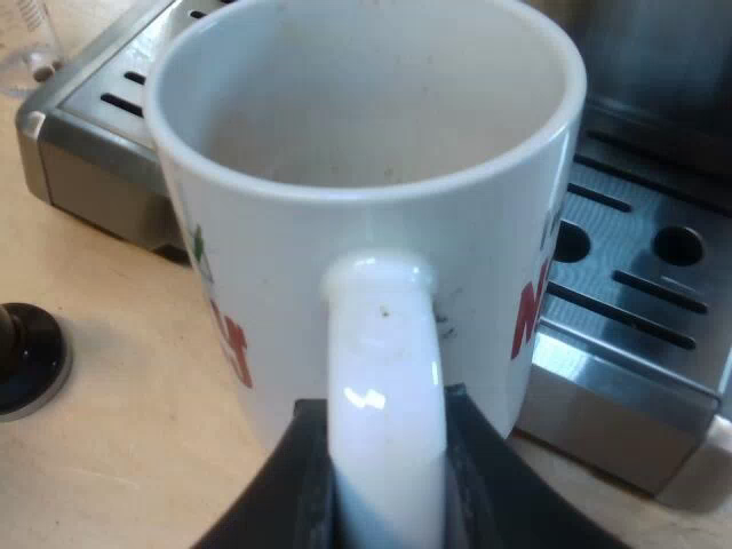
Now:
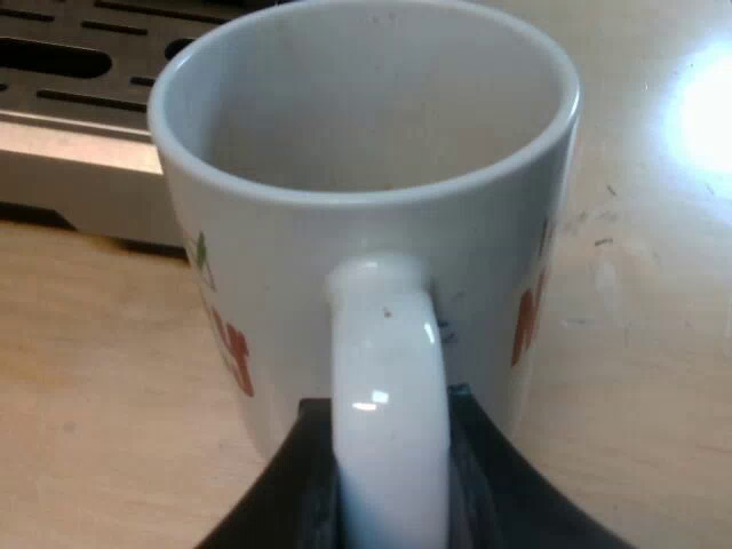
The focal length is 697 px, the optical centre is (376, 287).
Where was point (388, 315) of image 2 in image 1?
moved
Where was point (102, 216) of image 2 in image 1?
[539, 414]
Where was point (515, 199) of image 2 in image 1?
moved
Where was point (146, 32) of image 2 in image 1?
[627, 201]
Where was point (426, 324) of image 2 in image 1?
moved
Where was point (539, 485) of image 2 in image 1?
on the gripper
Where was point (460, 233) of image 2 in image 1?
moved
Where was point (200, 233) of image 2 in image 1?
moved
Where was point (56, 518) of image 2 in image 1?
out of view
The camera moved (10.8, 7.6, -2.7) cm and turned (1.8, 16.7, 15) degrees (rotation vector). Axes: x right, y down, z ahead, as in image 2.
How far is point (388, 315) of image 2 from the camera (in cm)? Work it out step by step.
In image 1: it moved, so can't triangulate
Estimated depth ≈ 10.5 cm
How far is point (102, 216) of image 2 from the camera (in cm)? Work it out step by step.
In image 1: (539, 414)
Lens distortion: small
Corrected for the turn = (539, 414) rotated by (-1.8, -16.7, -15) degrees = (365, 413)
Parallax in x = 365 − 102 = 263 px
Pixels from centre = 365 − 376 = -11 px
Depth = (focal length × move right − pixels from centre × move ahead) / parallax = (697 × 10.8 − (-11) × (-2.7)) / 263 = (7527.6 − 29.7) / 263 = 7497.9 / 263 = 28.5 cm
